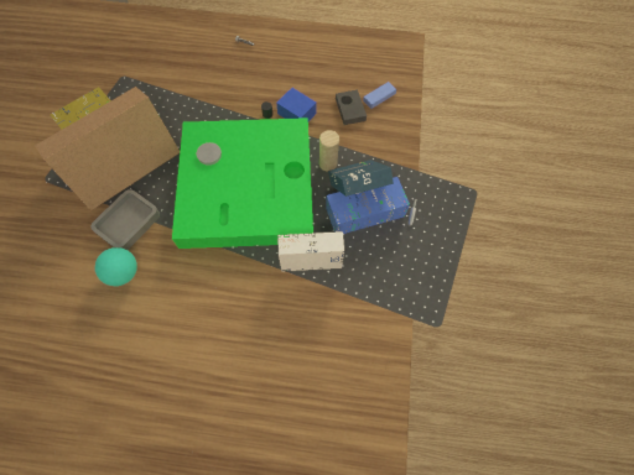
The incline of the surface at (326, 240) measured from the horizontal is 0 deg.
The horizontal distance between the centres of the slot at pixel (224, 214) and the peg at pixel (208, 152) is 11.3cm.
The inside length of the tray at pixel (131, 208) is 7.7cm.
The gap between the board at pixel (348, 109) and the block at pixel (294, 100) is 4.2cm.
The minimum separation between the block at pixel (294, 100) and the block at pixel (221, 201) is 0.7cm.
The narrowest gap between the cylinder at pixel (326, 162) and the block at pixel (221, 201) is 1.6cm.
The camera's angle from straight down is 24 deg.
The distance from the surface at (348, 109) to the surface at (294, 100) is 9.9cm.
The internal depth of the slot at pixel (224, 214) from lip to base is 0.9cm.
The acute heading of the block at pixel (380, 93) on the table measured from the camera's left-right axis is 37 deg.
